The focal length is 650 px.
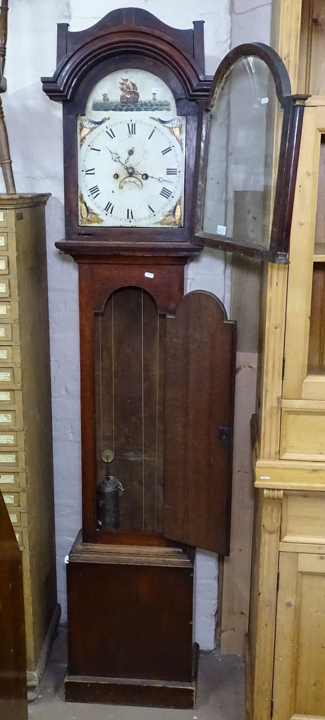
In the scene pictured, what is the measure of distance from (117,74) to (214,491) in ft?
4.20

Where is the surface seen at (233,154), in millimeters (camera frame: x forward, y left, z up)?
(1782, -193, 558)

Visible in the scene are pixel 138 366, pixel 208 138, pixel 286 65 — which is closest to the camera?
pixel 286 65

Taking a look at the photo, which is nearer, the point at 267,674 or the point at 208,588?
the point at 267,674

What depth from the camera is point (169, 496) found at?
208 cm

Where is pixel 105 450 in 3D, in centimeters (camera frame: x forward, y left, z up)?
(223, 19, -31)

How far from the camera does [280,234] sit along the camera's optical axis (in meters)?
1.47

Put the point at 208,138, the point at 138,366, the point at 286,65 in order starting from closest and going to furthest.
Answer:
1. the point at 286,65
2. the point at 208,138
3. the point at 138,366

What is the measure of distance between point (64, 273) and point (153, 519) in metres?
0.91

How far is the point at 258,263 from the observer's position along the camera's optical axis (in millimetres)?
2100

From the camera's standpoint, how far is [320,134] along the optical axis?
1.57m

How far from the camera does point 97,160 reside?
1.96 meters

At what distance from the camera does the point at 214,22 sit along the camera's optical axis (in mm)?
2027

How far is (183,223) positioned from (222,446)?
684 millimetres

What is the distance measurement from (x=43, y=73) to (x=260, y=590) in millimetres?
1734

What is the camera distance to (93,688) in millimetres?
2172

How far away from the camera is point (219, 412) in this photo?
1.99m

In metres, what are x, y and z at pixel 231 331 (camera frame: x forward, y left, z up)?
(1.92, -0.20, 0.08)

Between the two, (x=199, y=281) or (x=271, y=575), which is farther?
(x=199, y=281)

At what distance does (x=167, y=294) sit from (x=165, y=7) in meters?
0.90

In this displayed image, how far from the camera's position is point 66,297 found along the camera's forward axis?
7.51ft

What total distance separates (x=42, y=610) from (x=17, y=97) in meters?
1.74
